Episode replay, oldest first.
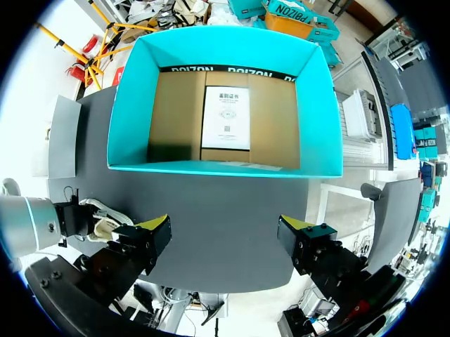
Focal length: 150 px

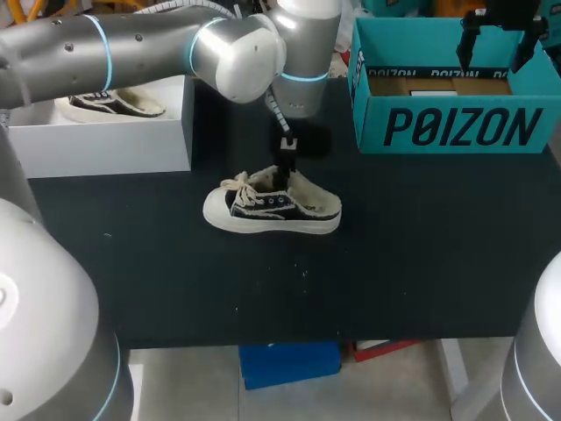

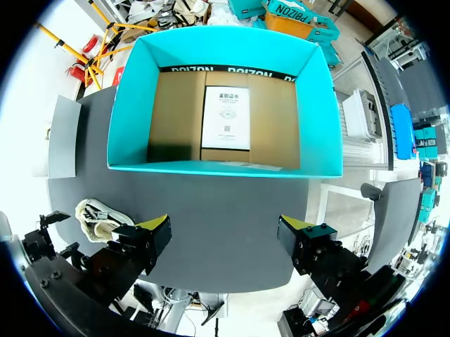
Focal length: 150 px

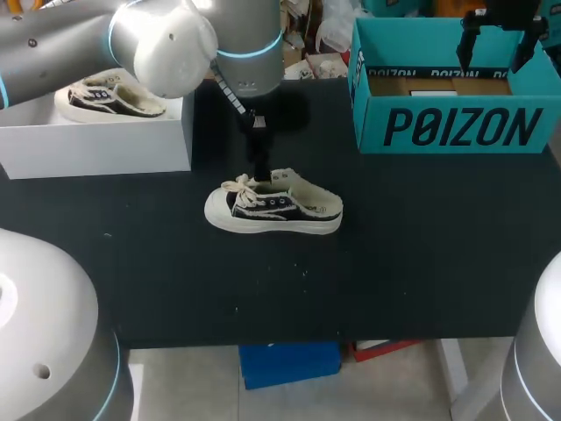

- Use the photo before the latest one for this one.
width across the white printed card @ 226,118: 0.11 m
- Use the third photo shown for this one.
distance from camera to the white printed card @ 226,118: 0.35 m
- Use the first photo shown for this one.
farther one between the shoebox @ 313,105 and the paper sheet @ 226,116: the paper sheet
